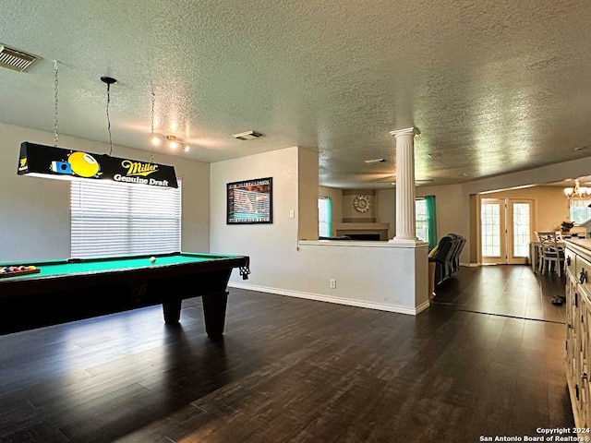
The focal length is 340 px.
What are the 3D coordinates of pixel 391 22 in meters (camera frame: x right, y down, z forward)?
(0.60, -1.24, 2.10)

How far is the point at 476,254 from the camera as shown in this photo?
9531mm

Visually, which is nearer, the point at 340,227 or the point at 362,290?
the point at 362,290

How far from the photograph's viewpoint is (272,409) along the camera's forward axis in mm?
2043

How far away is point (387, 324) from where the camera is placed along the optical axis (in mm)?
3809

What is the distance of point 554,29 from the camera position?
2154mm

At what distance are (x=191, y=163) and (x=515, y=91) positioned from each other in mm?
5138

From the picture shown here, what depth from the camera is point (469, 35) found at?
7.29 ft

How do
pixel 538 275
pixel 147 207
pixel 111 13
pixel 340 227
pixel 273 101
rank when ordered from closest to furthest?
pixel 111 13 → pixel 273 101 → pixel 147 207 → pixel 538 275 → pixel 340 227

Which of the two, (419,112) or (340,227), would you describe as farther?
(340,227)

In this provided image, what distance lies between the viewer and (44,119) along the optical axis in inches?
157

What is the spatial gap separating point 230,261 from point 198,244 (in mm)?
3352

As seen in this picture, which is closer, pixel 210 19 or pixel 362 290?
pixel 210 19

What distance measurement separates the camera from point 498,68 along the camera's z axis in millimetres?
2697

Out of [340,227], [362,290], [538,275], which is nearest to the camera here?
[362,290]

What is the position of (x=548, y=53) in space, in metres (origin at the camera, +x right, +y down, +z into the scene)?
(1.86, -1.23, 2.46)

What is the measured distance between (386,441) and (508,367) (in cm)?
149

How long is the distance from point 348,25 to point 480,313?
382cm

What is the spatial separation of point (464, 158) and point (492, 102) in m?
2.98

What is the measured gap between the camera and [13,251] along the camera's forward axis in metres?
4.23

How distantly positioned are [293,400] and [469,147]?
4.86 meters

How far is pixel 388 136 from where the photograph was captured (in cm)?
474

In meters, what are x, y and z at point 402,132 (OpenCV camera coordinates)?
(1.40, -1.17, 4.41)
